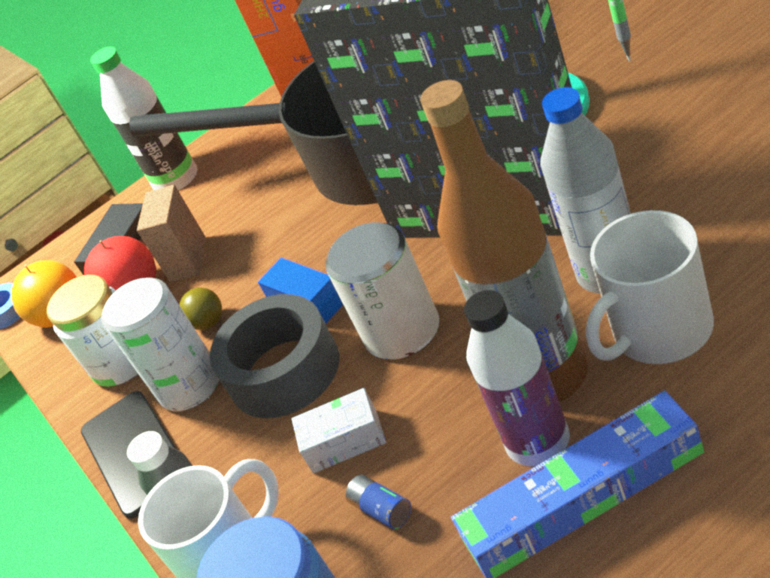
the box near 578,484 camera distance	0.88 m
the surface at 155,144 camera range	1.35 m
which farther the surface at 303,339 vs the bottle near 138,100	The bottle near 138,100
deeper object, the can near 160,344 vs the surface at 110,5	The surface at 110,5
